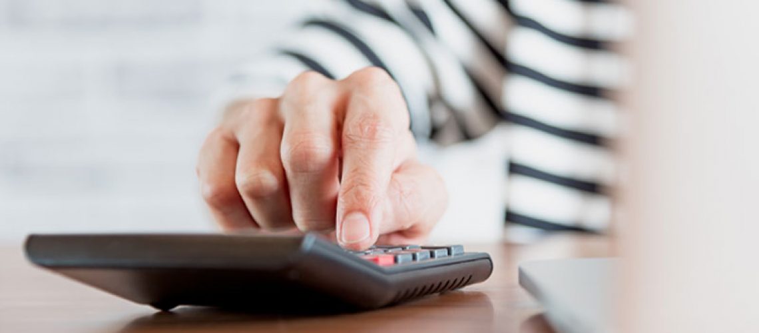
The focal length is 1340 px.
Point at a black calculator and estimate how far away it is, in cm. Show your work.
Location: (256, 268)
Endpoints: (28, 256), (488, 276)
Apparent size = sqrt((488 - 28)**2 + (276 - 256)**2) = 460 px
Real size ~ 16.5 cm
Depth = focal length * real size / apparent size = 1340 * 16.5 / 460 = 48.1 cm
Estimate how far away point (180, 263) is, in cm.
47.0
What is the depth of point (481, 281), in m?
0.60
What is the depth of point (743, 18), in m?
0.30
